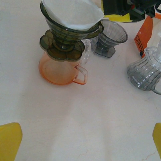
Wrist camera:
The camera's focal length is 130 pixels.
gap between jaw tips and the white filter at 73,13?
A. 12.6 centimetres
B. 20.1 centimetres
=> B
